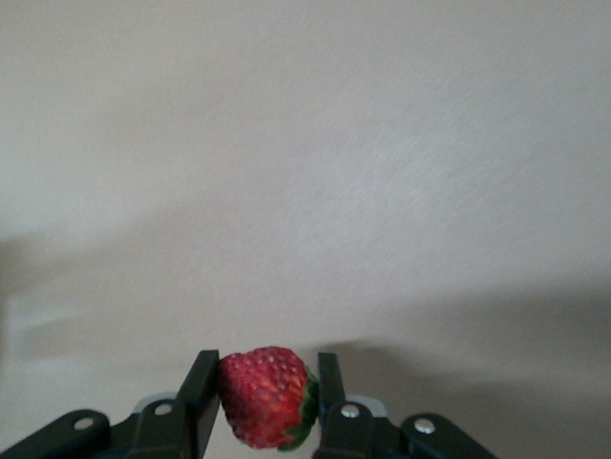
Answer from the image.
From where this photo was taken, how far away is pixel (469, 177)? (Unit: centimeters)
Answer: Pixel (469, 177) lies at roughly 18.7 centimeters from the camera.
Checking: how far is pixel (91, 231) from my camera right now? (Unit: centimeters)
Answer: The camera is separated from pixel (91, 231) by 27.3 centimeters.
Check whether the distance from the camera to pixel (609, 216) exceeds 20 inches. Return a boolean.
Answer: False
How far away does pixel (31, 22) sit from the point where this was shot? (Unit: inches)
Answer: From the viewpoint of this photo, pixel (31, 22) is 11.9 inches away.
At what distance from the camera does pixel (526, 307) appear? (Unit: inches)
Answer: The distance from the camera to pixel (526, 307) is 7.0 inches.
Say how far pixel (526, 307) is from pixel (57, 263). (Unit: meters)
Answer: The actual distance between pixel (526, 307) and pixel (57, 263) is close to 0.282 meters.
